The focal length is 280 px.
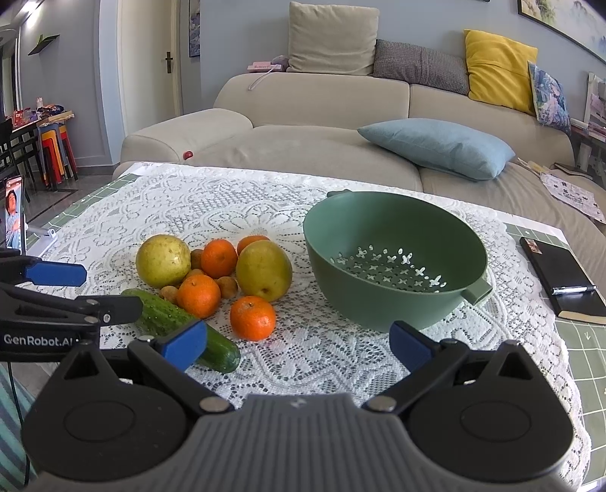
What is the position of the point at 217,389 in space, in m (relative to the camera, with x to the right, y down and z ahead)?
(-0.069, 0.116, 0.218)

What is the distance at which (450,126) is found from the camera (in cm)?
71.1

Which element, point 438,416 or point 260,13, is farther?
point 260,13

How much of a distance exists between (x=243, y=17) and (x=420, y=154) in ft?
4.439

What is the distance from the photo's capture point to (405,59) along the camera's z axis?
3.440 feet

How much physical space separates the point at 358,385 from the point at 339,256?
177mm

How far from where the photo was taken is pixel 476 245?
0.272 metres

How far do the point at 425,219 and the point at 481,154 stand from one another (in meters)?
0.465

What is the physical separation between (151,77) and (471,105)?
275.0 centimetres

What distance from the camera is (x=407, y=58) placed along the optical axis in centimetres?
104.3

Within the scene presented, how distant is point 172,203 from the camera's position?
517 millimetres

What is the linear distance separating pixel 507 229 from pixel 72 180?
315.3 cm

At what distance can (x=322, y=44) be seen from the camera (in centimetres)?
111.1

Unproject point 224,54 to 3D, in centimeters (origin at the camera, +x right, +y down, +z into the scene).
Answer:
(-44.3, -119.4, 134.2)

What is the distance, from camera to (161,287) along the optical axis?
0.981 feet

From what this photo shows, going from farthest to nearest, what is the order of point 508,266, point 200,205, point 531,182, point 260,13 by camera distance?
point 260,13 → point 531,182 → point 200,205 → point 508,266

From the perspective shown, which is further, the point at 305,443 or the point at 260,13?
the point at 260,13

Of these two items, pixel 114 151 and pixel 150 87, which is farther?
pixel 150 87

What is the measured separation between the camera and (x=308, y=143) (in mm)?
829

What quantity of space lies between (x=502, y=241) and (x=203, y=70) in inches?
70.67

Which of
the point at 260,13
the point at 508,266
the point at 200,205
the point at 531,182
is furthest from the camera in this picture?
the point at 260,13

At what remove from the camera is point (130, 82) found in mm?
1894

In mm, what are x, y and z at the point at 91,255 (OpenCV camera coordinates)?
(-337, 1, 373)
